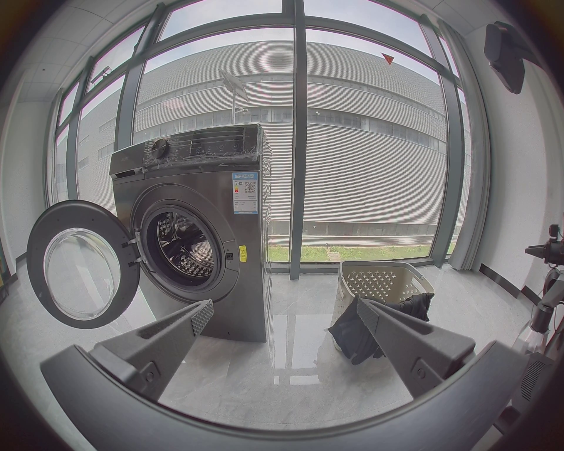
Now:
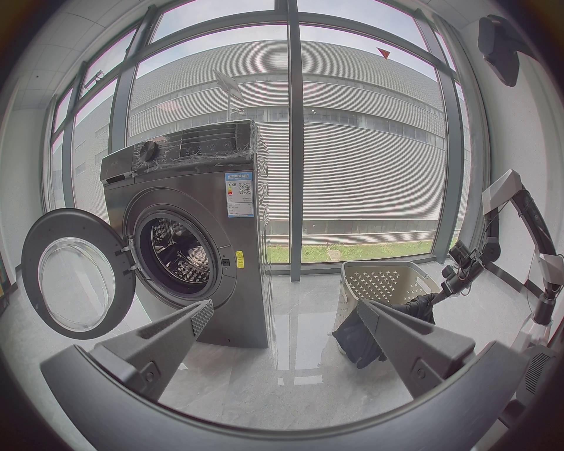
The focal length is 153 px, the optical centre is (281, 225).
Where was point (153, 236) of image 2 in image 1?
[159, 230]
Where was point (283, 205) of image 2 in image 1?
[285, 205]
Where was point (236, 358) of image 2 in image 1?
[234, 352]
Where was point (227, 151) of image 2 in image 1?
[235, 152]
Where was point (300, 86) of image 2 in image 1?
[305, 88]
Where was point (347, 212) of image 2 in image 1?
[347, 213]
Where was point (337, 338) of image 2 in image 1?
[333, 334]
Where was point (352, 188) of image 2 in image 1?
[352, 190]
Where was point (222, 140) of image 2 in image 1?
[230, 141]
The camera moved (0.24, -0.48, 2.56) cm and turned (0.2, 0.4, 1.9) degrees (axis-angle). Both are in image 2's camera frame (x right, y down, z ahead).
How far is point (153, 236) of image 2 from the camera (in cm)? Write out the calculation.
Match in image 1: (159, 230)
Lens distortion: too large to triangulate
Estimated depth ≈ 48.7 cm
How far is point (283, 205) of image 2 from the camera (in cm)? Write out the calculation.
Match in image 1: (285, 205)
Lens distortion: small
Without the rotation = (285, 205) rotated by (-0.2, -0.4, -1.9) degrees = (283, 205)
Disparity in x = 283 - 283 = 0 px, too small to triangulate
Estimated depth ≈ 101.2 cm
